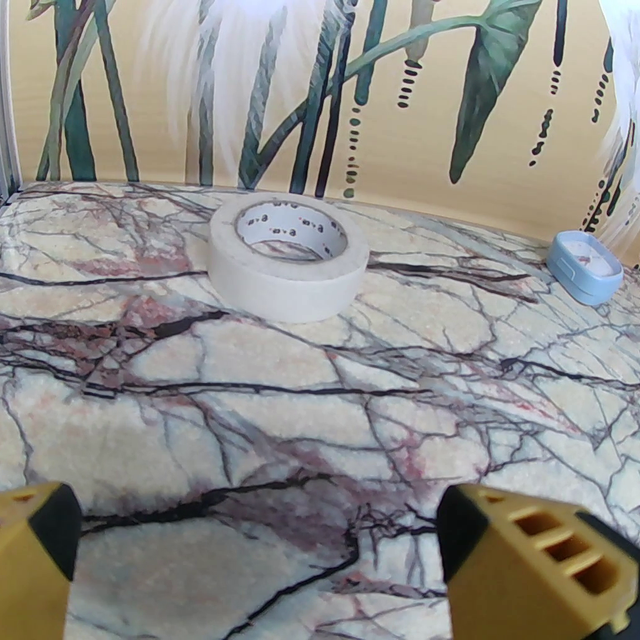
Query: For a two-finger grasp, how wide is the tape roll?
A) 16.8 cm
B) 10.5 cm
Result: B
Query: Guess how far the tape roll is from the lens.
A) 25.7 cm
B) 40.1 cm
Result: A
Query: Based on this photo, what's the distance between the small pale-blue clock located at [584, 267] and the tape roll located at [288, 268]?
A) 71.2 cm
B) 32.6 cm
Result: B
